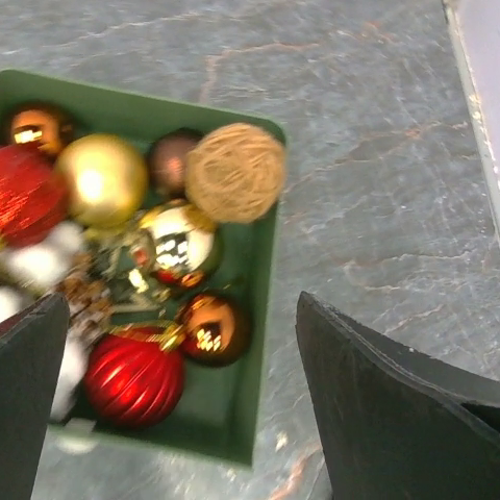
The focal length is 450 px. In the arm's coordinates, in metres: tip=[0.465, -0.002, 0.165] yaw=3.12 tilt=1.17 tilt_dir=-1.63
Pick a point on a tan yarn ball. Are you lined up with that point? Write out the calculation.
Tan yarn ball: pixel (234, 176)
Going straight down, the gripper lands at: (164, 334)
Offset right in the picture ~ 0.033 m
Offset up in the picture ~ 0.078 m
Picture right, in the arm's axes = (cos(yaw), sin(yaw)) = (cos(3.12), sin(3.12)) = (-1.000, 0.022)
Picture up, in the arm's axes = (-sin(yaw), cos(yaw)) = (-0.022, -1.000)
Move = offset right * picture right + offset up * picture up = 0.033 * (-1.000, 0.022) + 0.078 * (-0.022, -1.000) = (-0.035, -0.077) m
Target = tip + move = (0.465, -0.002) + (-0.035, -0.077) = (0.430, -0.079) m
Distance to move = sqrt((-0.035)**2 + (-0.077)**2) = 0.085 m
Lined up (within 0.02 m)? 0.085 >= 0.02, so no
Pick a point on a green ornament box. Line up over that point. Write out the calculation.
Green ornament box: pixel (210, 426)
Going straight down, the gripper lands at: (164, 334)
Offset right in the picture ~ 0.033 m
Offset up in the picture ~ -0.051 m
Picture right, in the arm's axes = (cos(yaw), sin(yaw)) = (cos(3.12), sin(3.12)) = (-1.000, 0.022)
Picture up, in the arm's axes = (-sin(yaw), cos(yaw)) = (-0.022, -1.000)
Move = offset right * picture right + offset up * picture up = 0.033 * (-1.000, 0.022) + (-0.051) * (-0.022, -1.000) = (-0.032, 0.052) m
Target = tip + move = (0.465, -0.002) + (-0.032, 0.052) = (0.433, 0.050) m
Distance to move = sqrt((-0.032)**2 + 0.052**2) = 0.061 m
Lined up already (within 0.02 m)? 0.061 >= 0.02, so no
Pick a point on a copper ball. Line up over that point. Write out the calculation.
Copper ball: pixel (170, 148)
Going straight down, the gripper lands at: (164, 334)
Offset right in the picture ~ 0.001 m
Offset up in the picture ~ 0.116 m
Picture right, in the arm's axes = (cos(yaw), sin(yaw)) = (cos(3.12), sin(3.12)) = (-1.000, 0.022)
Picture up, in the arm's axes = (-sin(yaw), cos(yaw)) = (-0.022, -1.000)
Move = offset right * picture right + offset up * picture up = 0.001 * (-1.000, 0.022) + 0.116 * (-0.022, -1.000) = (-0.004, -0.116) m
Target = tip + move = (0.465, -0.002) + (-0.004, -0.116) = (0.461, -0.118) m
Distance to move = sqrt((-0.004)**2 + (-0.116)**2) = 0.116 m
Lined up already (within 0.02 m)? 0.116 >= 0.02, so no
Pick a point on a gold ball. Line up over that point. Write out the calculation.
Gold ball: pixel (100, 164)
Going straight down, the gripper lands at: (164, 334)
Offset right in the picture ~ -0.039 m
Offset up in the picture ~ 0.097 m
Picture right, in the arm's axes = (cos(yaw), sin(yaw)) = (cos(3.12), sin(3.12)) = (-1.000, 0.022)
Picture up, in the arm's axes = (-sin(yaw), cos(yaw)) = (-0.022, -1.000)
Move = offset right * picture right + offset up * picture up = -0.039 * (-1.000, 0.022) + 0.097 * (-0.022, -1.000) = (0.037, -0.098) m
Target = tip + move = (0.465, -0.002) + (0.037, -0.098) = (0.502, -0.100) m
Distance to move = sqrt(0.037**2 + (-0.098)**2) = 0.105 m
Lined up already (within 0.02 m)? 0.105 >= 0.02, so no
